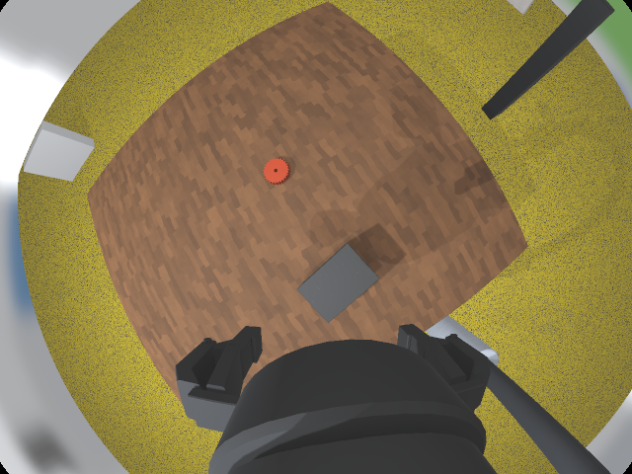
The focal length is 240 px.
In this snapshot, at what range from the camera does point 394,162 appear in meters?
0.432

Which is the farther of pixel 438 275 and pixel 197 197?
pixel 197 197

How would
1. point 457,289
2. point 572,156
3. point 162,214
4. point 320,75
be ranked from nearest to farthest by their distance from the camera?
point 457,289 → point 320,75 → point 162,214 → point 572,156

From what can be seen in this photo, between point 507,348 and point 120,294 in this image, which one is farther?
point 507,348

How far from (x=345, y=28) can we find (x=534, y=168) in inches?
59.59

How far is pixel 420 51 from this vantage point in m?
1.181

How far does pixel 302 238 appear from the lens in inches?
17.79

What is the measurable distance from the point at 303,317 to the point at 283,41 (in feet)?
2.122

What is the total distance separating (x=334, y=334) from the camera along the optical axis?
44.3 centimetres

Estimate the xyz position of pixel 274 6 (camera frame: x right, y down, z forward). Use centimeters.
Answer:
(-34.3, -188.5, 131.2)

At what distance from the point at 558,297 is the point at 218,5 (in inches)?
145.83

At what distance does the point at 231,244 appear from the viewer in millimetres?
469

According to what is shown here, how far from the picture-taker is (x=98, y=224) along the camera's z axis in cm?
53.0

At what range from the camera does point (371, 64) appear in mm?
438

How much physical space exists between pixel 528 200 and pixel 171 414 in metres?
3.095

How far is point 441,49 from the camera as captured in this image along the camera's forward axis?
1.161 meters

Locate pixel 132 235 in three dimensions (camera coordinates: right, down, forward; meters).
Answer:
(-0.480, -0.004, 0.507)
